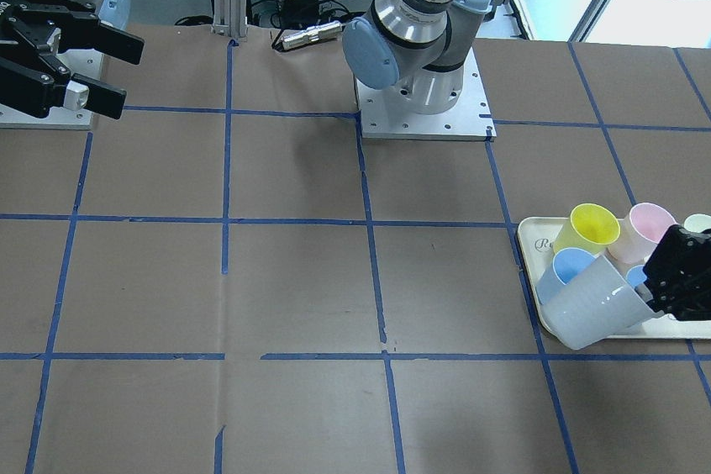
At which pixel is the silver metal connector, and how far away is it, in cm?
(314, 33), 117.2 cm
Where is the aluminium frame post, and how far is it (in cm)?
(230, 18), 116.0 cm
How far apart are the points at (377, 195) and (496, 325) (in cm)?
28.9
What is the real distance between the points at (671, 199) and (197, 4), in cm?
178.3
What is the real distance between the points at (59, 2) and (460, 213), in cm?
73.0
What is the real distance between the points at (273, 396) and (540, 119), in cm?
74.6
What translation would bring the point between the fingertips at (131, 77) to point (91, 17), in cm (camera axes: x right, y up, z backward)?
-3.6, 5.4, -1.5
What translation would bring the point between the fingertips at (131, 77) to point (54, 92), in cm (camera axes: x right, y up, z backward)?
-3.7, -3.1, 6.4
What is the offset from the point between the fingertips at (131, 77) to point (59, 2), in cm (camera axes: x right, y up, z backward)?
-6.3, 6.6, -1.8
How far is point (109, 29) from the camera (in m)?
0.474
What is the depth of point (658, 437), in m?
0.827
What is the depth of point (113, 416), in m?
0.802
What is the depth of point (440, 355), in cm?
86.6
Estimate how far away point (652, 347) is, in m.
0.895
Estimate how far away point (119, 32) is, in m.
0.477
